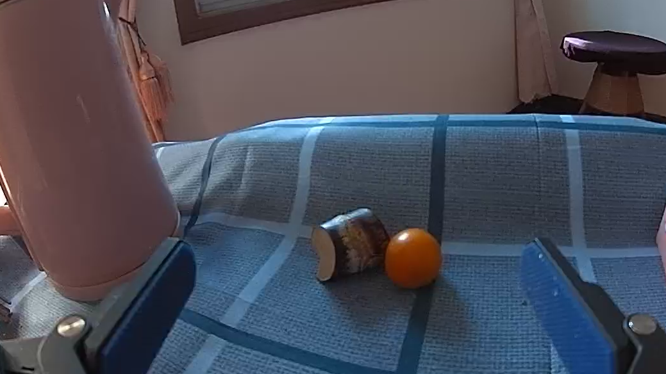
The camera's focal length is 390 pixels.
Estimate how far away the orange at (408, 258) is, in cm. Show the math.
Real span ≈ 3.4 cm
Opposite edges: (384, 258), (441, 258)
Apparent span = 441 - 384 = 57 px
Depth = focal length * real span / apparent span = 390 * 3.4 / 57 = 23.3 cm
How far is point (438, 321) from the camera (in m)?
0.198
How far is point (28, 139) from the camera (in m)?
0.190
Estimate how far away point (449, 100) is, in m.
1.807
